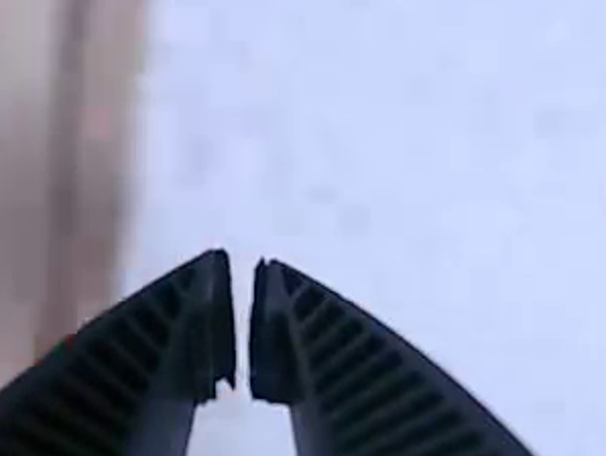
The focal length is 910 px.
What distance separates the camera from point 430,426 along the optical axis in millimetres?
99

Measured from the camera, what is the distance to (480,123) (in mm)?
161

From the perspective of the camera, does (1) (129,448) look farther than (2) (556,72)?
No

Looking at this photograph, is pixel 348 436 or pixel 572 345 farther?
pixel 572 345

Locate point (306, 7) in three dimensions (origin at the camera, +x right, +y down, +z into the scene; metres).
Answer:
(0.001, -0.038, 0.154)

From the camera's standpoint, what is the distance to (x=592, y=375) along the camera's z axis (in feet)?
0.570

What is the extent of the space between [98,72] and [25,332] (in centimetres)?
4.6

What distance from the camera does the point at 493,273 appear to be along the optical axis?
167 millimetres

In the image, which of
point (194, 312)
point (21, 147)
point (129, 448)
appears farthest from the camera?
point (21, 147)

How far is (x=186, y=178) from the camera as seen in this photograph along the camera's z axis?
0.514ft

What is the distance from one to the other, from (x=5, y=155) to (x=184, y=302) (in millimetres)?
50

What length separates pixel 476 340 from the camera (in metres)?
0.169

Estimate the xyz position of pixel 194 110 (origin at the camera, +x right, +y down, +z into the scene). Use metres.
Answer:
(-0.019, -0.020, 0.155)

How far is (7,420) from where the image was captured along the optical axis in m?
0.099

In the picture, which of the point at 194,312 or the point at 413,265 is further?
the point at 413,265

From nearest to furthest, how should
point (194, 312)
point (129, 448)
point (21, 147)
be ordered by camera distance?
point (129, 448) < point (194, 312) < point (21, 147)

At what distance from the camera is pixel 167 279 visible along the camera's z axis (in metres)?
0.125

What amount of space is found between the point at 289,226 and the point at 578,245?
0.053 metres

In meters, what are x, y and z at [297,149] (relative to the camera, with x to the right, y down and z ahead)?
(-0.001, -0.014, 0.158)

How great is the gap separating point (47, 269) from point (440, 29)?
79mm

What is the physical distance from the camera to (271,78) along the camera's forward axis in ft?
0.510

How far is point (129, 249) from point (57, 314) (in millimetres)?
17

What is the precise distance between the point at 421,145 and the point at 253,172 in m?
0.030
